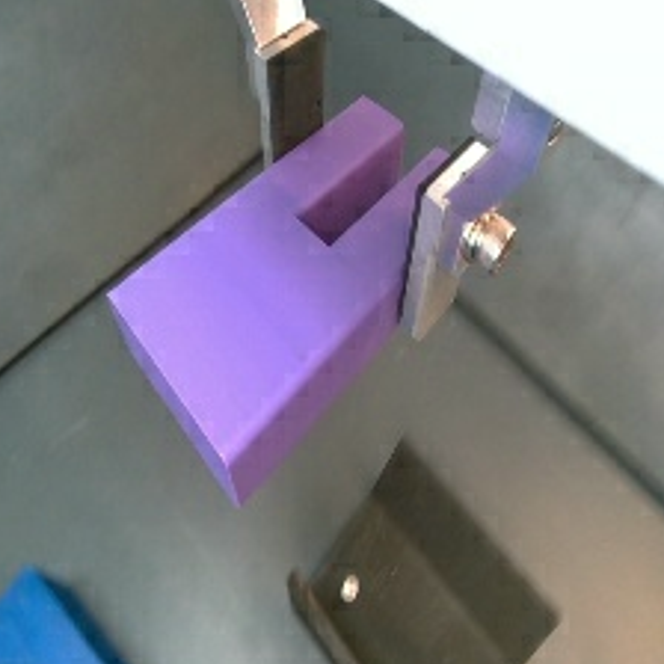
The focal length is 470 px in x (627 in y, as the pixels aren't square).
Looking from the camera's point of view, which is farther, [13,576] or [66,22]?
[66,22]

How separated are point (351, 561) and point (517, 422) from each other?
15.3 centimetres

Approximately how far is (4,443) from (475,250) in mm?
362

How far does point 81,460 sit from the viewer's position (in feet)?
1.09

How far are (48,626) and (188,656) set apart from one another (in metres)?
0.08

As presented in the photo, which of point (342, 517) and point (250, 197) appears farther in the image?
point (342, 517)

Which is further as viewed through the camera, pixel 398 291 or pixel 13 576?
pixel 13 576

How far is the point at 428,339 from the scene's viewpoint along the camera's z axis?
0.39 m

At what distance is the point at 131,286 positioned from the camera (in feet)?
0.41

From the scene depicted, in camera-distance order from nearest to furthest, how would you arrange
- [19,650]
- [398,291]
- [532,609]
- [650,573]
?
[398,291] → [19,650] → [532,609] → [650,573]

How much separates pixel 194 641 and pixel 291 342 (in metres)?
0.24

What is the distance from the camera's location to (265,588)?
0.997ft

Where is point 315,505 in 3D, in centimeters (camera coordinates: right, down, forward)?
(-1.2, 9.2, 32.7)

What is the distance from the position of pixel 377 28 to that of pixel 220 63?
14.5 cm

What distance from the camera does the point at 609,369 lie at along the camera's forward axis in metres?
0.34

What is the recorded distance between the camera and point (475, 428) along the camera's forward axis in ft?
1.17

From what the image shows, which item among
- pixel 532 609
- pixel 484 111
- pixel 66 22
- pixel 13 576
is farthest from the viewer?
pixel 66 22

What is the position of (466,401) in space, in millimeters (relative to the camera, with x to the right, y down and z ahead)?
(105, 41, 365)

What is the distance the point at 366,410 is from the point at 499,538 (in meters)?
0.12

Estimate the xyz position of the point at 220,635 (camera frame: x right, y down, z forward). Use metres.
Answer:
(-0.070, 0.144, 0.291)

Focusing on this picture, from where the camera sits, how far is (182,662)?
0.28m

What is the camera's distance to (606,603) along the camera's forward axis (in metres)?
0.31

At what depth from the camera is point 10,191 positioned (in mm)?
341
